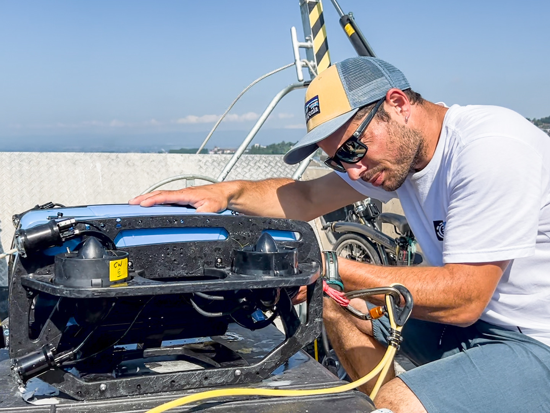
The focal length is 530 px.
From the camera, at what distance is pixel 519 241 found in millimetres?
1716

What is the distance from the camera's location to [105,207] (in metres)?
1.62

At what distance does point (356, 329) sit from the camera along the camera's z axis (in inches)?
94.1

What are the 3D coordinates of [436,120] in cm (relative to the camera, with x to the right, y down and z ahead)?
(64, -34, 208)

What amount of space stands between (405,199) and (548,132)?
1.08 metres

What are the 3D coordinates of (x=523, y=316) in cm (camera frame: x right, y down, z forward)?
(91, 40, 193)

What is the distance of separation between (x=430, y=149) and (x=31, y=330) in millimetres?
1509

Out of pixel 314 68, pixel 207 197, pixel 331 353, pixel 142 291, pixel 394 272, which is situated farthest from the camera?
pixel 314 68

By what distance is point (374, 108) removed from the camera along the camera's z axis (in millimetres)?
1933

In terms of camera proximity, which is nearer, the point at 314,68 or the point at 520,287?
the point at 520,287

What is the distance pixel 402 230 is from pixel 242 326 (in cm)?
220

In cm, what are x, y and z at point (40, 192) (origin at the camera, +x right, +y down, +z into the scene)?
(-214, -12, 481)

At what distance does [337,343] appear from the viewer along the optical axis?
96.6 inches

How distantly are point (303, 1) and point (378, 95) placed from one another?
2.76 meters

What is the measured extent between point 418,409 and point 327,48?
3257 millimetres

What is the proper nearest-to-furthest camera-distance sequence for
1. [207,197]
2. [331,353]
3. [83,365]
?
[83,365]
[207,197]
[331,353]

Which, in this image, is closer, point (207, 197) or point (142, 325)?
point (142, 325)

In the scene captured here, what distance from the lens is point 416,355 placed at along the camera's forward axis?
7.55 feet

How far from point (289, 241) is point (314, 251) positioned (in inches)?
3.2

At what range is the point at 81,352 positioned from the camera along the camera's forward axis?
1429 millimetres

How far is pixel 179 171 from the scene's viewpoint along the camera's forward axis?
5.16 m

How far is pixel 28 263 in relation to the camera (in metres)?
1.27
